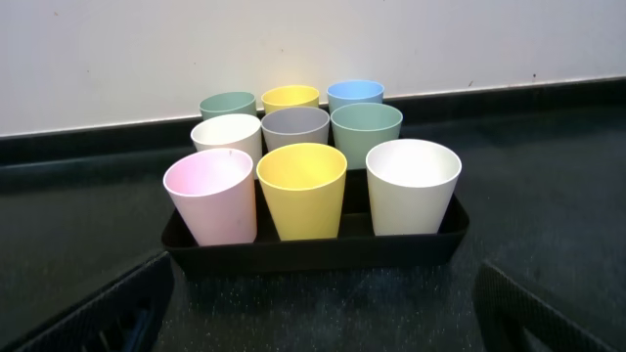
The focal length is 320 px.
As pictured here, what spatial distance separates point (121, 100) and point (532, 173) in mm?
558

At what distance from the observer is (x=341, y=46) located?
0.441 m

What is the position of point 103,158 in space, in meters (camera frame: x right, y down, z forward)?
(-0.315, -0.028, 0.489)

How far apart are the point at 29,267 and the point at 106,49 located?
0.288 meters

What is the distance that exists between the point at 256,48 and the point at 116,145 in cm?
26.2

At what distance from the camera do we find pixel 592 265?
0.862 feet

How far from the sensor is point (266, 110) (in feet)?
1.344

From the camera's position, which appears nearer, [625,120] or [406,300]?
[406,300]

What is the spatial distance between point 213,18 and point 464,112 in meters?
0.394

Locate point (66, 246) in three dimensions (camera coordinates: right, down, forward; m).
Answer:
(-0.253, 0.074, 0.331)

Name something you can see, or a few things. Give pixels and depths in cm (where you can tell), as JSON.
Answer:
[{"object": "tray", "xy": [313, 251], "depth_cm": 26.9}, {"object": "pink cup", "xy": [212, 194]}]

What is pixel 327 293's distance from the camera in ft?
0.857

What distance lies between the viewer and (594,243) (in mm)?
281

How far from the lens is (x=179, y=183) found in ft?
0.961

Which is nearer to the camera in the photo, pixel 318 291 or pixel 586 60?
pixel 318 291

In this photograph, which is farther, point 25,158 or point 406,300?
point 25,158

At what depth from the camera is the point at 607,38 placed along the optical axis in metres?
0.468

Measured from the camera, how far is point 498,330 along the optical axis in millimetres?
85
